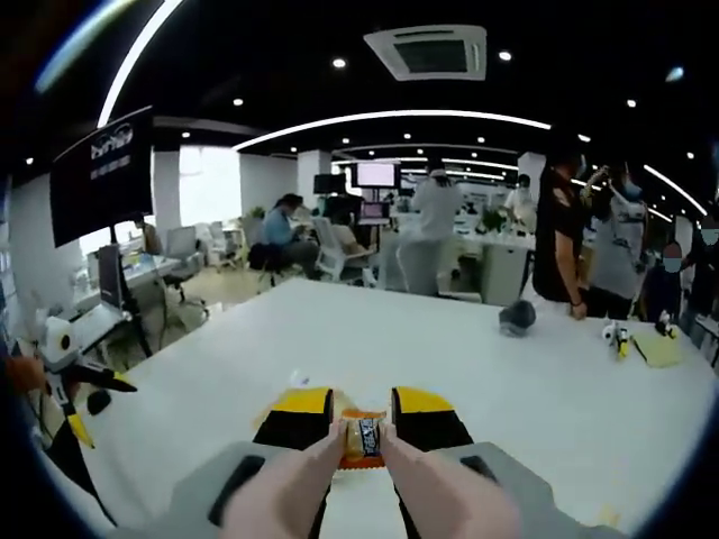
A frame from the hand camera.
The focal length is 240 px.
Tell me which of point (x=500, y=247) and point (x=400, y=463) sits nearer to the lens.
[A] point (x=500, y=247) [B] point (x=400, y=463)
Answer: B
How far away does point (x=497, y=270) sit from the point where this was shot?
[A] 7.8 ft [B] 4.0 ft [C] 2.1 ft
Answer: A
Can you see whether point (x=215, y=170) or point (x=481, y=198) is farther from the camera?
[A] point (x=481, y=198) [B] point (x=215, y=170)
Answer: A
